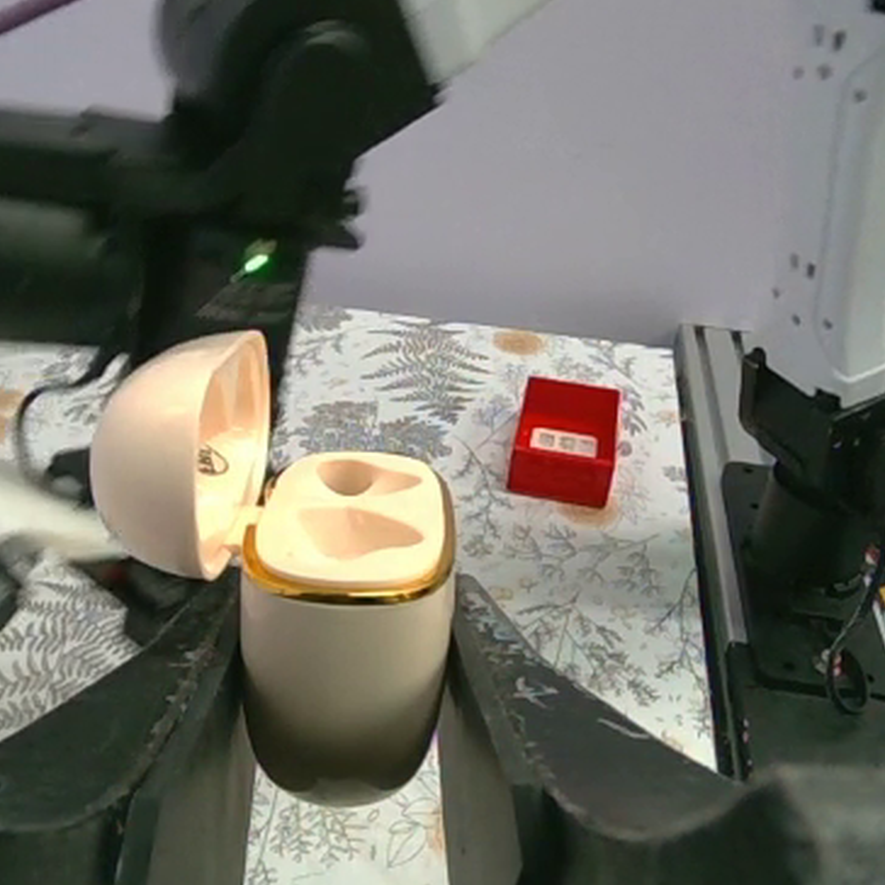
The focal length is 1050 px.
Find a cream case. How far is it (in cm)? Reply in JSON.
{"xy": [336, 538], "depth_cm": 10.8}
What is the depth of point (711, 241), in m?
0.83
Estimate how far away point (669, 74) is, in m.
0.77
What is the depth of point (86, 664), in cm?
53.4
